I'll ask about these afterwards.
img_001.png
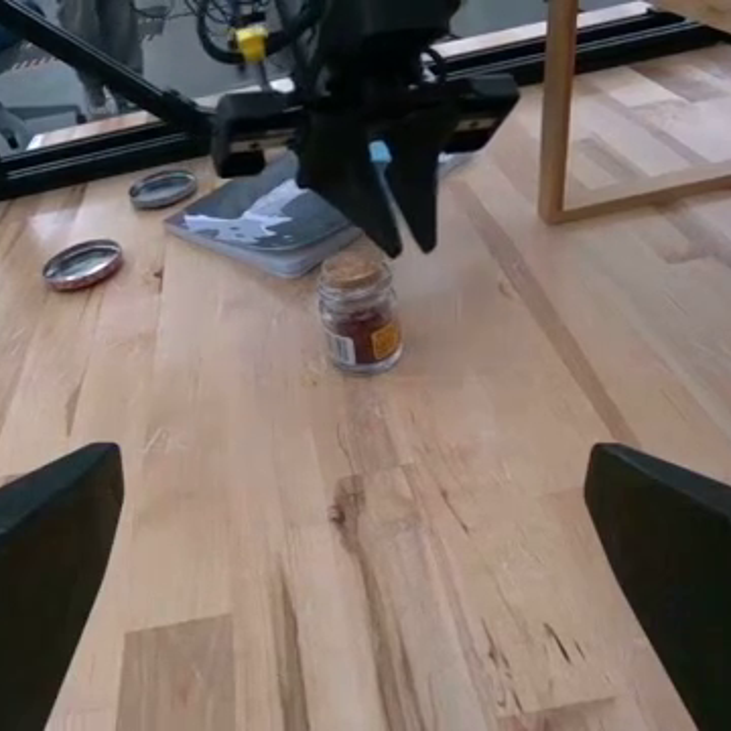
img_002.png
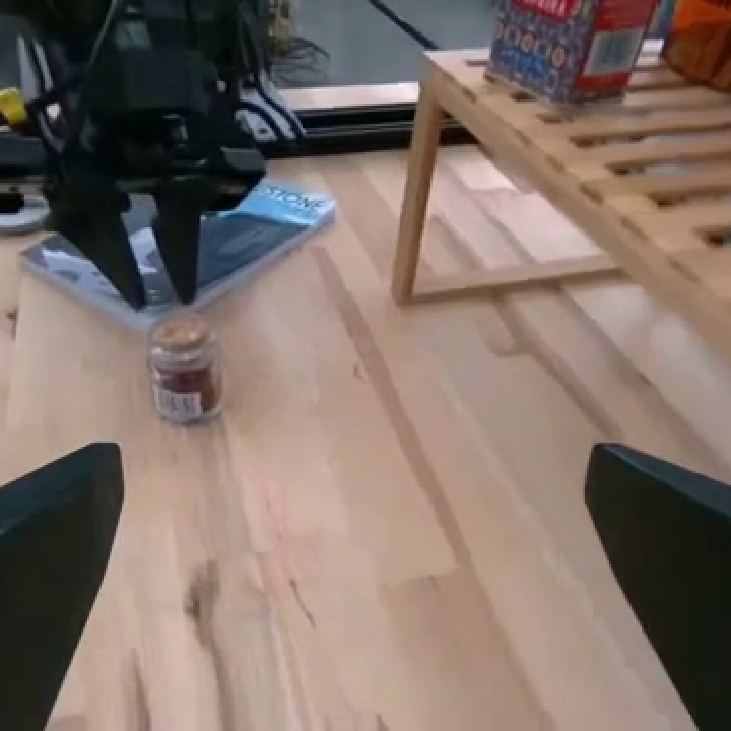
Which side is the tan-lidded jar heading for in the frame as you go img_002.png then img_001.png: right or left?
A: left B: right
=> B
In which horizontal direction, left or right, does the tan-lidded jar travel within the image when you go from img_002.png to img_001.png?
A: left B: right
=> B
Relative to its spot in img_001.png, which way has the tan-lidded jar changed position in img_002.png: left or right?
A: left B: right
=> A
